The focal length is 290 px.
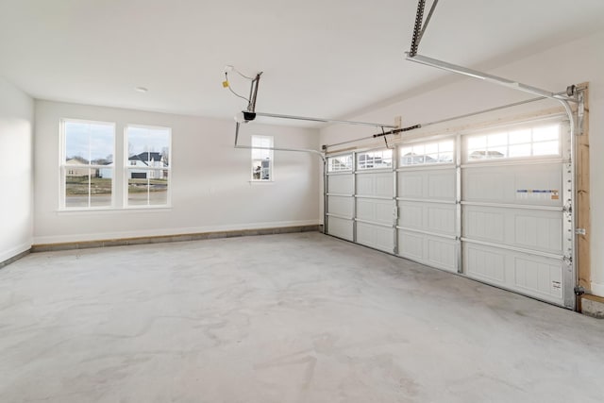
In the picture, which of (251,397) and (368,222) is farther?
(368,222)

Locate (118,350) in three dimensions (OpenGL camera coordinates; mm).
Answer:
(-1381, -1122, -2148)

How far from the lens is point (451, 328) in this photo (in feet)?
8.23

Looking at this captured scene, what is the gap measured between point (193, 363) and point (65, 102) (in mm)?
5833

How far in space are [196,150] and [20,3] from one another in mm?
4071

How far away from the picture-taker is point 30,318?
2650 millimetres

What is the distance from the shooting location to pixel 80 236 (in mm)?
5562

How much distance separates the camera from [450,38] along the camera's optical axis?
2.91 m

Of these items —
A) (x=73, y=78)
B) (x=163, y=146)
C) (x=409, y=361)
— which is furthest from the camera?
(x=163, y=146)

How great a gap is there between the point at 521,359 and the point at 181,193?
619cm

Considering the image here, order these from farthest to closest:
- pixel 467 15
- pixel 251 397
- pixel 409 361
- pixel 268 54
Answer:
pixel 268 54 > pixel 467 15 > pixel 409 361 > pixel 251 397

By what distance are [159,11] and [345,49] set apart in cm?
189

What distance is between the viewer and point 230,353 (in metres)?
2.13

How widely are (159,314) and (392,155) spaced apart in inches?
173

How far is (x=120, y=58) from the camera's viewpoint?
3.48 m

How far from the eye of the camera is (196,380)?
5.97 ft

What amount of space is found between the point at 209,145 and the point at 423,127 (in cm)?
456

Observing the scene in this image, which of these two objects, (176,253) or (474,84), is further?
(176,253)

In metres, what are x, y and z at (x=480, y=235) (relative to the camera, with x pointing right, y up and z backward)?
(2.41, -0.46, -3.85)

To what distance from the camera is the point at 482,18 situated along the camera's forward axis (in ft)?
8.42

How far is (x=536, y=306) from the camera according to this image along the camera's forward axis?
3.04 meters

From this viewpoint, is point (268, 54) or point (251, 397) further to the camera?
point (268, 54)

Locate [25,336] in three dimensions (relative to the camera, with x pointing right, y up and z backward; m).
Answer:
(-2.26, -1.11, -2.34)
